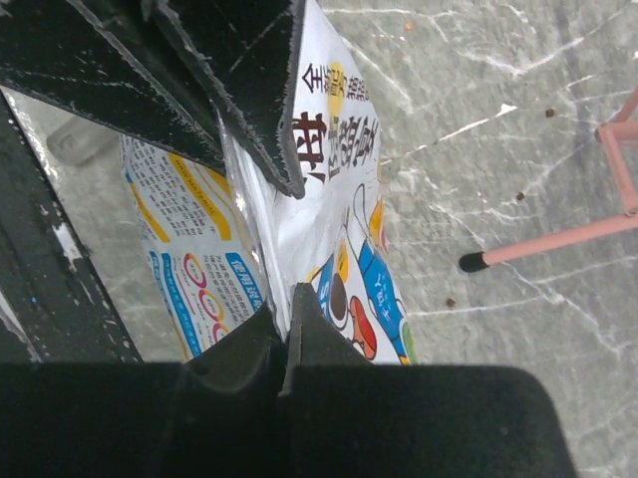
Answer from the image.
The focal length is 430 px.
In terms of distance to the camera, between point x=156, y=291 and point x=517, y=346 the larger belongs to point x=517, y=346.
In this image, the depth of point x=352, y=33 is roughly thirty-eight centimetres.
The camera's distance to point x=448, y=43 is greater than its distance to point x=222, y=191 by twenty-six centimetres.
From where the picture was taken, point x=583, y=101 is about forty-eight centimetres away.
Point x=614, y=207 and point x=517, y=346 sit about twenty centimetres from each other.
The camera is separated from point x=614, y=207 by fifty-two centimetres.
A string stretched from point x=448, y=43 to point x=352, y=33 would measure ten centimetres.
